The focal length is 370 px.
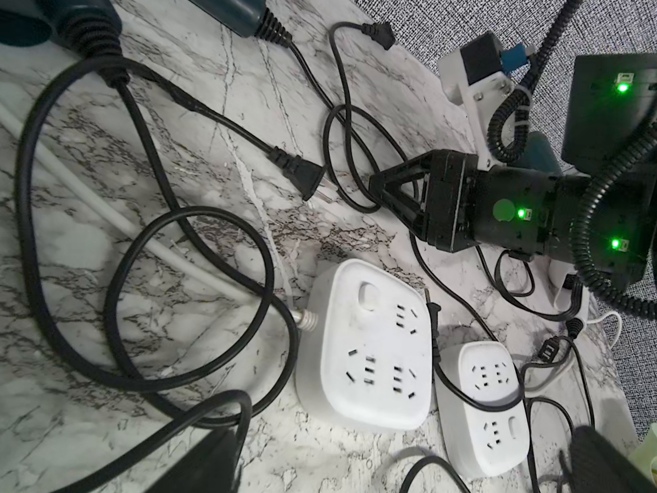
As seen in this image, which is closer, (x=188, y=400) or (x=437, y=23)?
(x=188, y=400)

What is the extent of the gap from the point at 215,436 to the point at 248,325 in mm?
133

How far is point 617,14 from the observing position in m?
0.466

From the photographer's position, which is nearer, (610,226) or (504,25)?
(610,226)

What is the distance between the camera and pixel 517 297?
0.446 m

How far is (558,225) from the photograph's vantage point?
0.660 feet

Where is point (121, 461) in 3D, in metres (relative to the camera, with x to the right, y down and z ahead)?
(-0.077, 0.078, 0.163)

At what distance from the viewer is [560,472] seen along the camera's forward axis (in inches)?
2.83

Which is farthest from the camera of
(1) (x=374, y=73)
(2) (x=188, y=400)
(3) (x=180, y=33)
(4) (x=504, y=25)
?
(4) (x=504, y=25)

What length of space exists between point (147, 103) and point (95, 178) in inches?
2.14

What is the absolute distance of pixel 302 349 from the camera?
0.753ft

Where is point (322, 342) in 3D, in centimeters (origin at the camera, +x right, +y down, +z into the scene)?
(-0.1, 5.1, 21.5)

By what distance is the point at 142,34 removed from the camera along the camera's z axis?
0.800ft

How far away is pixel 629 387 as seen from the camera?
0.634 m

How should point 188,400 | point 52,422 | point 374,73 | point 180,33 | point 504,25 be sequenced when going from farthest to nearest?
point 504,25 > point 374,73 > point 180,33 > point 188,400 > point 52,422

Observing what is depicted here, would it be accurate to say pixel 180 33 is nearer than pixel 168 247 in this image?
No

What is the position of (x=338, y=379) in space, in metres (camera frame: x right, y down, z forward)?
(0.008, 0.070, 0.211)

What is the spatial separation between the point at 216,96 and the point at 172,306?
0.443ft

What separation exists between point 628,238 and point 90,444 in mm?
271

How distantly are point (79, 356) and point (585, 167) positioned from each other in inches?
10.11

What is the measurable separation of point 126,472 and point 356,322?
0.409 feet

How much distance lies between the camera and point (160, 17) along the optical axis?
256mm

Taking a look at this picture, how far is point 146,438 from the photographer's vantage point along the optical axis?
0.594 ft
